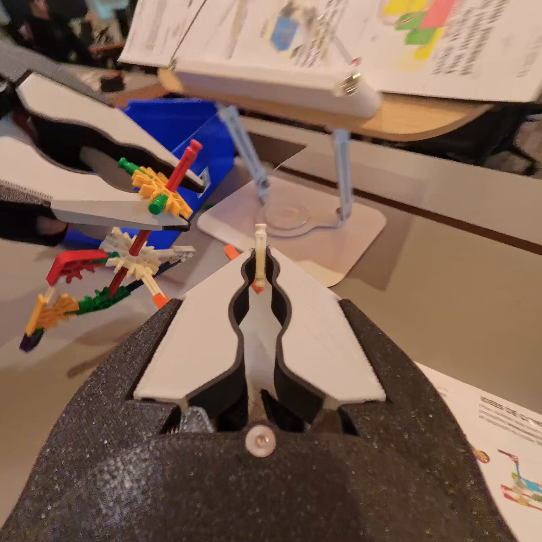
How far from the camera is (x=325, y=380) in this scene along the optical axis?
0.07 metres

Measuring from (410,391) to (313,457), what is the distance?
32 mm

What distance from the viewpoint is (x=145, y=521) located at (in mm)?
39

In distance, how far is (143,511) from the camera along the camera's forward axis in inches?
1.59

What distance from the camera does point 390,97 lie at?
6.67 inches

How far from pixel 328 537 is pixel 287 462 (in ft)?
0.04

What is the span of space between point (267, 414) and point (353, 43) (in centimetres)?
27.5

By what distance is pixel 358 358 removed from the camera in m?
0.07

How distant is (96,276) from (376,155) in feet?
1.60

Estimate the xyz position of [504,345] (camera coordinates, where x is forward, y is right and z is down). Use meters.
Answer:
(0.224, 0.199, 0.064)

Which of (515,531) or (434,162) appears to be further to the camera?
(434,162)

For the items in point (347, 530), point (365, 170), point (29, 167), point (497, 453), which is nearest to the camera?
point (347, 530)

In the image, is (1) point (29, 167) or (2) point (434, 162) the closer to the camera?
(1) point (29, 167)

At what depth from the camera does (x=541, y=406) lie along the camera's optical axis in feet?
0.63

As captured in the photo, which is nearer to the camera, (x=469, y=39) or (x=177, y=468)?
(x=177, y=468)

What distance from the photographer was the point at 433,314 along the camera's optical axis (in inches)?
9.81

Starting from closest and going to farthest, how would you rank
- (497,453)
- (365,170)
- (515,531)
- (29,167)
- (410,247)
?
(29,167), (515,531), (497,453), (410,247), (365,170)

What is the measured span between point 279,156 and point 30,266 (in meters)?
0.44

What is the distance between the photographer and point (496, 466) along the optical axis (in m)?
0.16

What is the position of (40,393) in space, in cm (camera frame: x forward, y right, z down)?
(21.8, -20.4, 10.9)

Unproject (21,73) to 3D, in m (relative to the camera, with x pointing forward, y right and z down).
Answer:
(0.133, -0.132, -0.104)

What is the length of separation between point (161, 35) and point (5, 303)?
0.36 meters

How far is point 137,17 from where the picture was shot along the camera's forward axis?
32.7cm
